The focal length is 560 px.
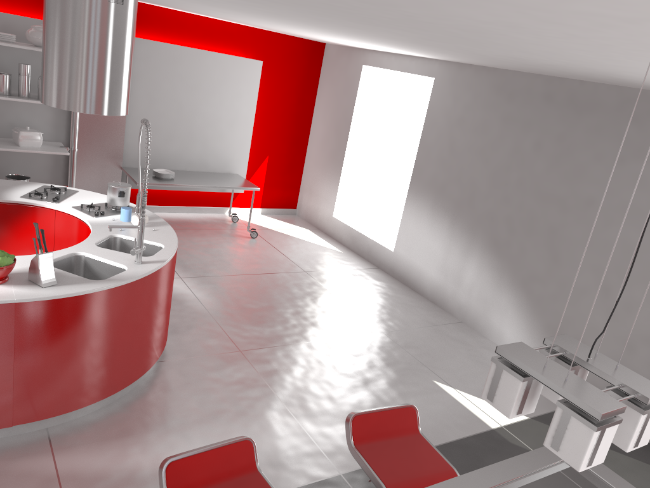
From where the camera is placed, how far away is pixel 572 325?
4.98 m

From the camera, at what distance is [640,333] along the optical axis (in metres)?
4.49

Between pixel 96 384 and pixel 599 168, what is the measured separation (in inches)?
166

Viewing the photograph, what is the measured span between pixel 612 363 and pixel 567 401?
0.84 feet

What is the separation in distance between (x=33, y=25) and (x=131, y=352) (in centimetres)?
393

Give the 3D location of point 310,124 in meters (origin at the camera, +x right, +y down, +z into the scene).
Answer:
(-0.22, -1.79, 8.49)

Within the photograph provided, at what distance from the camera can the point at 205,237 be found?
7065 millimetres

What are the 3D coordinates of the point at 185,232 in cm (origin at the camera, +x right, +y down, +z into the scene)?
(-176, -14, 711)

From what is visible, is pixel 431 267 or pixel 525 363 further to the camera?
pixel 431 267

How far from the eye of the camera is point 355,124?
770 centimetres

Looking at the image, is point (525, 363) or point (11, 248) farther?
point (11, 248)

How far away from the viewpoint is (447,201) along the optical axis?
6.20 meters

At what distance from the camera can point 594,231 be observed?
15.7 feet

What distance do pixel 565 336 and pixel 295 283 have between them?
15.5 feet

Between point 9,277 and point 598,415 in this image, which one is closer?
point 598,415

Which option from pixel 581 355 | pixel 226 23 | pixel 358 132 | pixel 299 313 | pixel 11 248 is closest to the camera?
pixel 581 355

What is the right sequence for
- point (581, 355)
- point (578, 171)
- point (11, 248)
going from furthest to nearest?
1. point (578, 171)
2. point (11, 248)
3. point (581, 355)

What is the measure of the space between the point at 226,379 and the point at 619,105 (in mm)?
3820

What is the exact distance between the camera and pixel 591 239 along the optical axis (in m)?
4.81

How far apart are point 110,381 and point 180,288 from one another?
202 centimetres

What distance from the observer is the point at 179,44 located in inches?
279

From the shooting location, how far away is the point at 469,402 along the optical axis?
451cm

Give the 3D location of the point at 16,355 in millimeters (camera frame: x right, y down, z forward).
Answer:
(-1665, 601, 3035)
